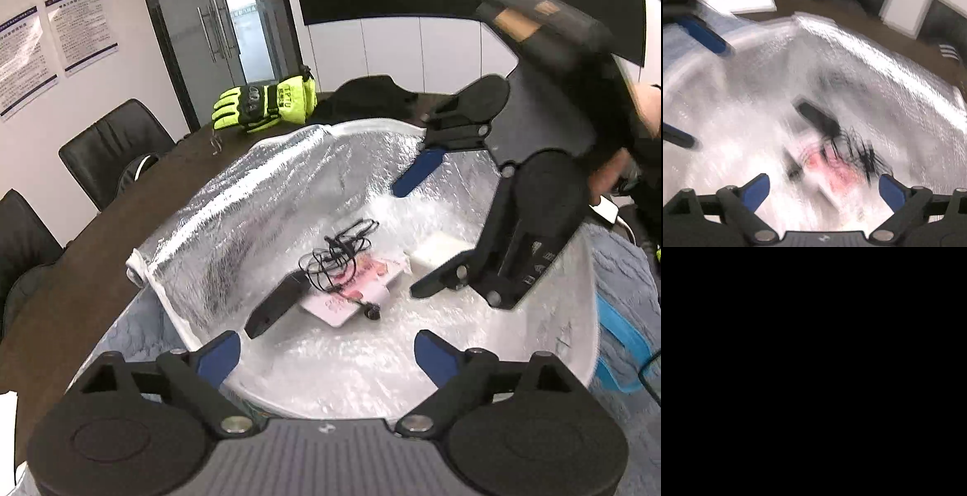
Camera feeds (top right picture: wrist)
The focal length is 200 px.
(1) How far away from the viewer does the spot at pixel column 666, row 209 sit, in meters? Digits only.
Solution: 0.063
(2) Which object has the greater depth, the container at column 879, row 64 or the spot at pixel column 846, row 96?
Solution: spot at pixel column 846, row 96
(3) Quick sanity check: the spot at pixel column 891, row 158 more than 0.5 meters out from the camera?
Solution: Nope.
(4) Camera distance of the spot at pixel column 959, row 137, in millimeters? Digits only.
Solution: 207
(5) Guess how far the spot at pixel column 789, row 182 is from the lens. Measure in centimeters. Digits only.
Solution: 24.5
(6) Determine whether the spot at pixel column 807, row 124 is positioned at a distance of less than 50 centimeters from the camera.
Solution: Yep.
